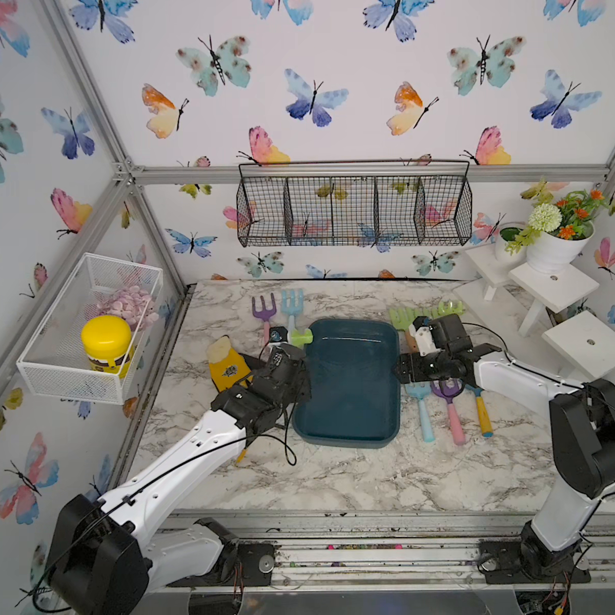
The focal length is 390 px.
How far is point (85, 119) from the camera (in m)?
0.828
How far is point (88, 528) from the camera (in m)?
0.440
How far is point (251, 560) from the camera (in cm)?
75.1
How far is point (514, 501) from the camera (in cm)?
83.2
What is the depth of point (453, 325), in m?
0.757
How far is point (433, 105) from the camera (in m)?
0.866
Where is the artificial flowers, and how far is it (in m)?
(570, 218), 0.841 m
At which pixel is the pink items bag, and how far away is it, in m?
(134, 304), 0.704 m
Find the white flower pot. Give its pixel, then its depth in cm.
(553, 253), 89.0 cm
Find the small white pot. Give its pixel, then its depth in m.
(508, 229), 1.063 m
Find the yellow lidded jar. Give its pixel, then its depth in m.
(106, 338), 0.643 m
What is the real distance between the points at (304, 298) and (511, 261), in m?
0.606
